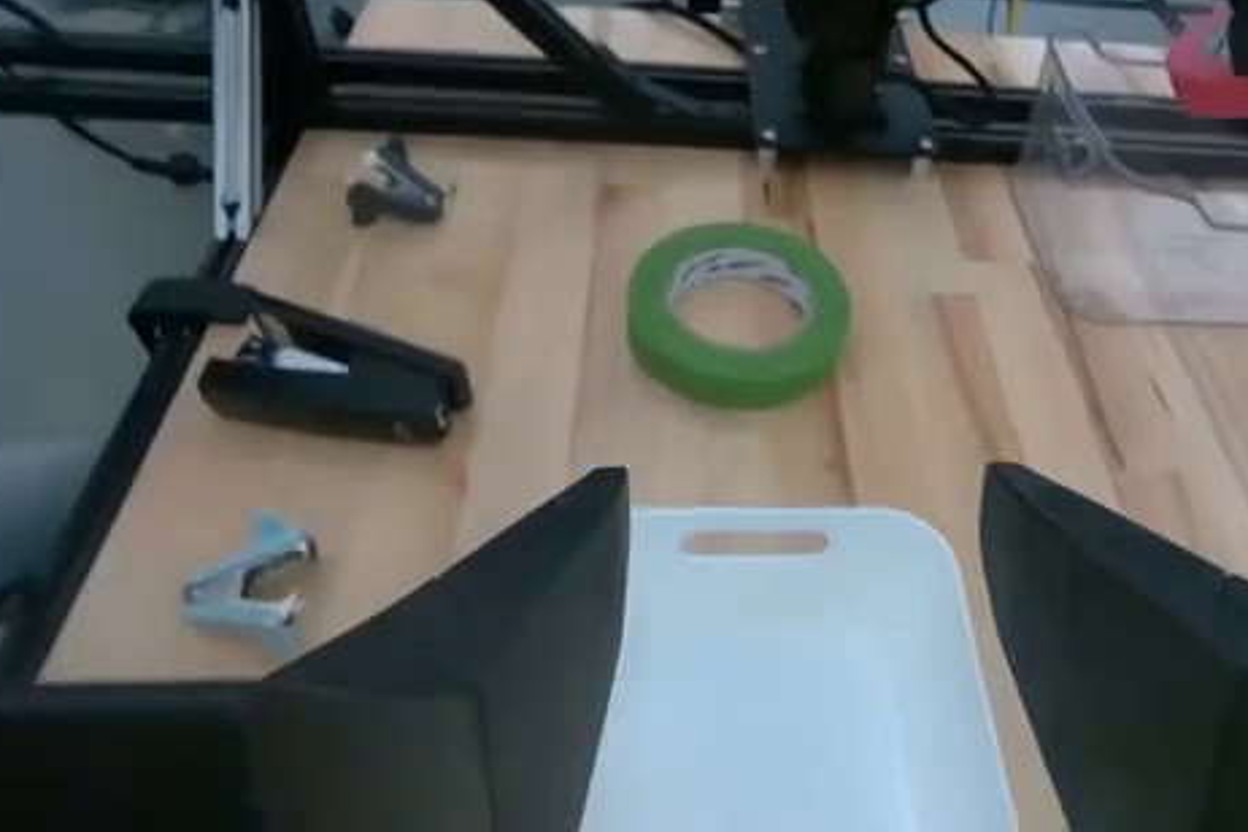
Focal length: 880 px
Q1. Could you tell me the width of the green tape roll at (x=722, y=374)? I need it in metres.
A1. 0.117 metres.

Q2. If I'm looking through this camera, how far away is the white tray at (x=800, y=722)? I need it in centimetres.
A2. 34.7 centimetres.

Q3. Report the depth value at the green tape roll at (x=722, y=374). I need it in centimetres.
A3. 44.3 centimetres.

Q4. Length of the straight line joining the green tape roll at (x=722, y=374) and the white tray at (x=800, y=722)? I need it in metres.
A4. 0.169 metres.

